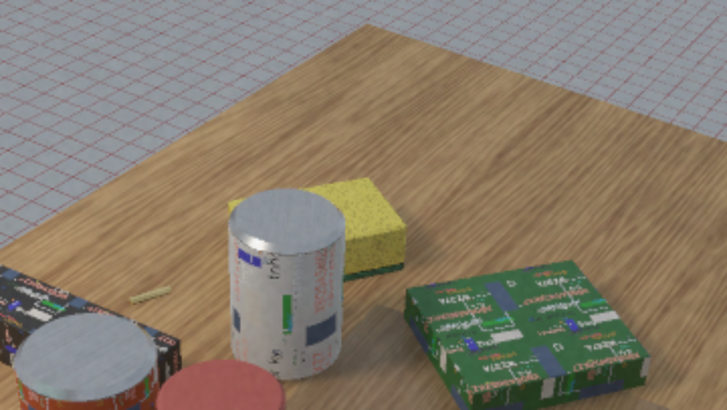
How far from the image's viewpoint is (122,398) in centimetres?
68.5

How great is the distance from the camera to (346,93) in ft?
3.964

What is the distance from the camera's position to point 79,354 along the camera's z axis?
0.702m

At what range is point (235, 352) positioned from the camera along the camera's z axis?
86.5 centimetres

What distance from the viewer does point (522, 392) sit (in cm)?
82.7

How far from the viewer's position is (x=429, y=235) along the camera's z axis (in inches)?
39.96

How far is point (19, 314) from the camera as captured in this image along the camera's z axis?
84.4cm

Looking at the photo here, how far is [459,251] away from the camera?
3.273 ft
